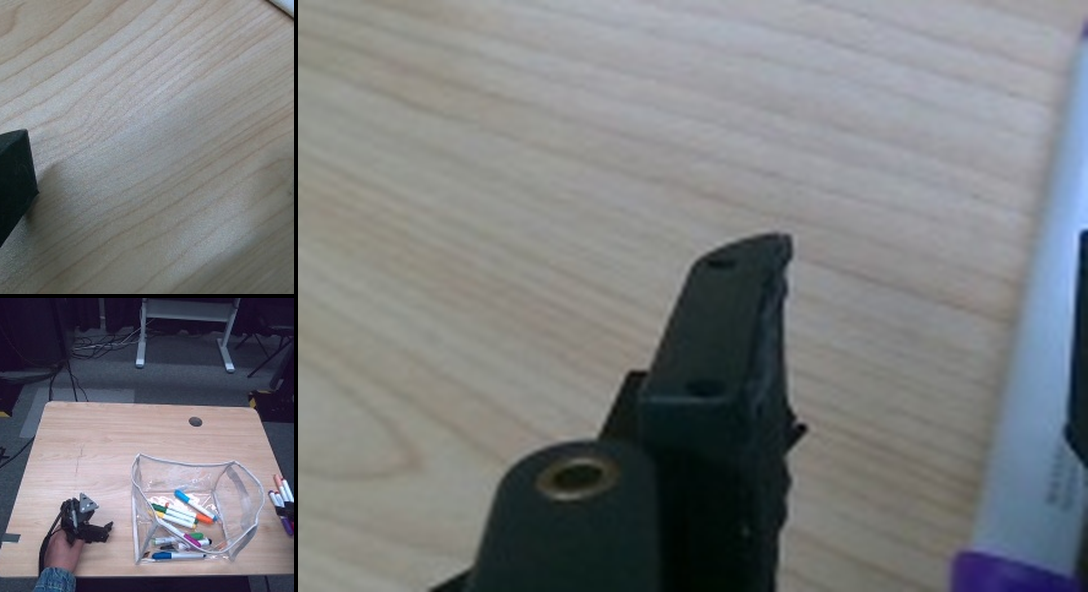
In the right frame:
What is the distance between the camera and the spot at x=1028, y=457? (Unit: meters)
0.129 meters from the camera.

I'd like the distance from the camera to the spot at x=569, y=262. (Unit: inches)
I'd say 6.5 inches.

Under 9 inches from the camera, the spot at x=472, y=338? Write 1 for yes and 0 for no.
1

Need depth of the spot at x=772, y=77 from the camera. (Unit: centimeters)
Somewhere near 16.5 centimeters.

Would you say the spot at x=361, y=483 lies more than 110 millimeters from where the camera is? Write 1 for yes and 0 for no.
1

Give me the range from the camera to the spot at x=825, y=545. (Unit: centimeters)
Around 14.2 centimeters.

